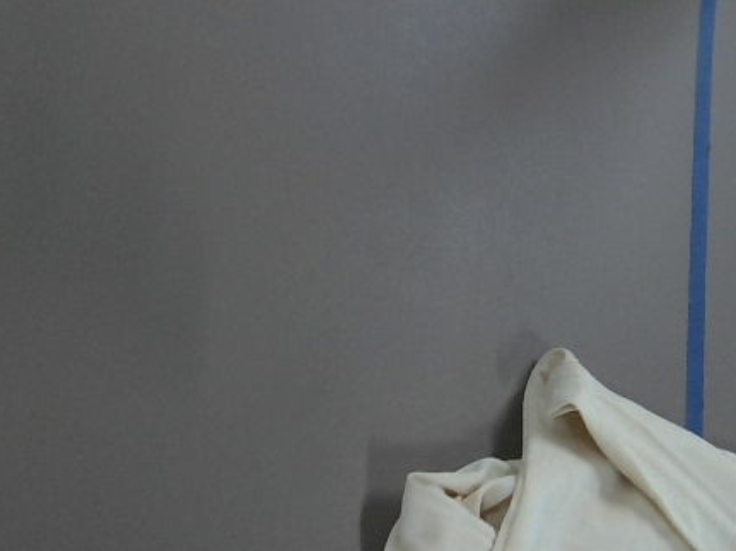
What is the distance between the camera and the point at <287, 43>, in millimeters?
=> around 310 mm
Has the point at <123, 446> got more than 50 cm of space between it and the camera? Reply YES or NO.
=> NO
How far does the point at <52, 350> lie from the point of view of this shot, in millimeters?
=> around 254 mm
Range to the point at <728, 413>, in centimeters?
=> around 35.3 cm
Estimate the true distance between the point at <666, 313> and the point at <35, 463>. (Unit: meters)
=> around 0.262 m
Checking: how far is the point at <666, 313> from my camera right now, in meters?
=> around 0.352 m
